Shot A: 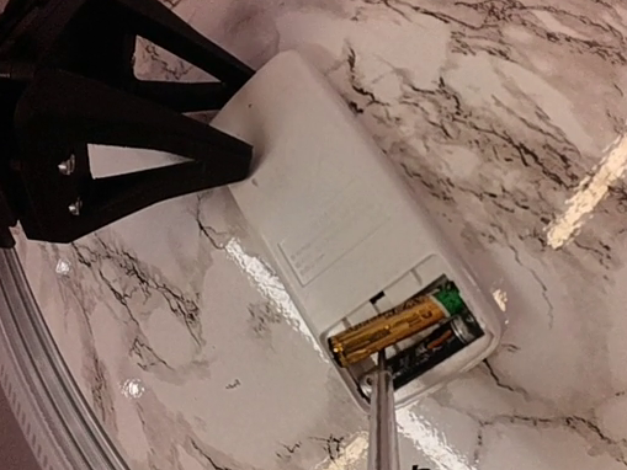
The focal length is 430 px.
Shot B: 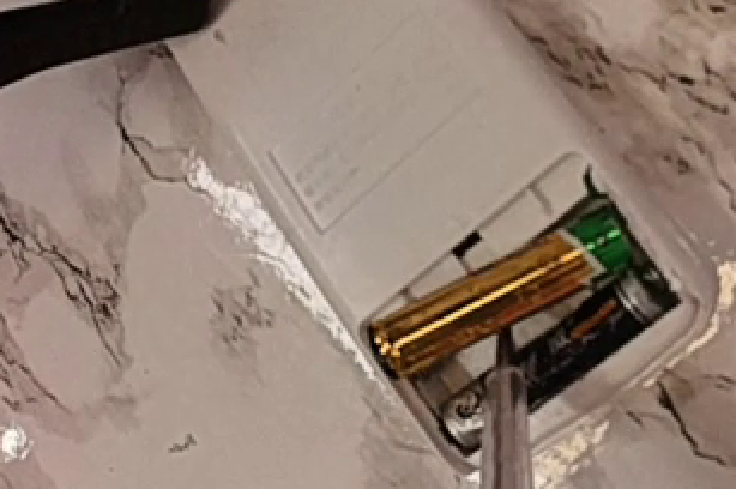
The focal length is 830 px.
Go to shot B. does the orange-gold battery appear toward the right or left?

right

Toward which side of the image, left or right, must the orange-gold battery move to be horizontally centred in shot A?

left

